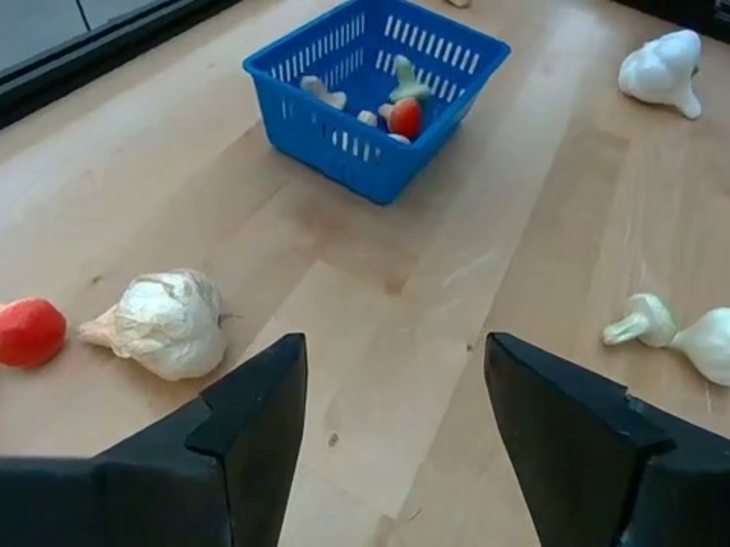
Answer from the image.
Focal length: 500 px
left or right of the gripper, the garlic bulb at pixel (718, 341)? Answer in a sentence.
The garlic bulb at pixel (718, 341) lies to the gripper's right.
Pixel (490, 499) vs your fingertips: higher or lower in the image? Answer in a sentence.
Pixel (490, 499) is lower in the image.
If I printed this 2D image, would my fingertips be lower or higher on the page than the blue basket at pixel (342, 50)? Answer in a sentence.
In the 2D image, the fingertips appear lower than the blue basket at pixel (342, 50).
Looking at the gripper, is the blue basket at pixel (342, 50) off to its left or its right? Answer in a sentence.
Horizontally, the blue basket at pixel (342, 50) is offset from the gripper to the left.
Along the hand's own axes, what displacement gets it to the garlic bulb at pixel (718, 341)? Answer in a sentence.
The hand-frame displacement from the fingertips to the garlic bulb at pixel (718, 341) is 17.1 cm to the right, 5.7 cm down and 12.1 cm forward.
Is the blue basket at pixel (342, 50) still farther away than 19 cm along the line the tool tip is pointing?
yep
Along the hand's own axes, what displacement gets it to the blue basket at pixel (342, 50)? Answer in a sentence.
In the end effector's frame, the offset from the fingertips to the blue basket at pixel (342, 50) is 1.8 cm to the left, 8.8 cm up and 28.7 cm forward.
